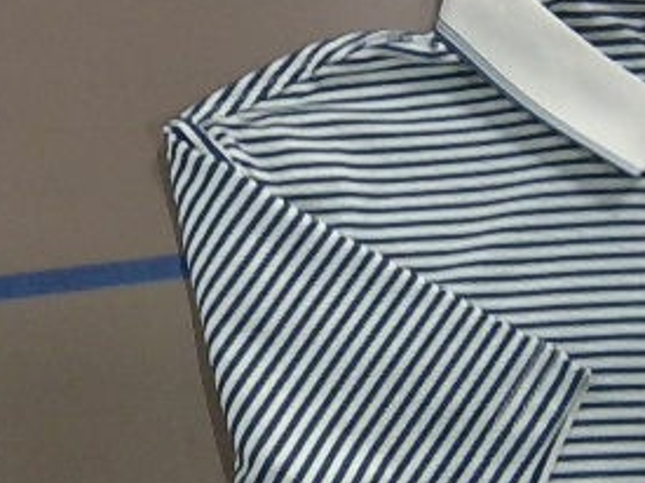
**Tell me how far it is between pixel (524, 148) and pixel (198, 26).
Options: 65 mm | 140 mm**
140 mm

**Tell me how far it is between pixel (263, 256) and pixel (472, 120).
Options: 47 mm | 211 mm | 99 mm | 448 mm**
99 mm

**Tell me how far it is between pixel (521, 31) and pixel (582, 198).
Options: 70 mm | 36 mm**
70 mm

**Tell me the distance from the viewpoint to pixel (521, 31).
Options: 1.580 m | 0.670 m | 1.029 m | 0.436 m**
0.436 m

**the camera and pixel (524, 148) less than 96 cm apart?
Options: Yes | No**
Yes

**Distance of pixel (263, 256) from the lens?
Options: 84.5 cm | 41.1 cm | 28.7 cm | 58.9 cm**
41.1 cm

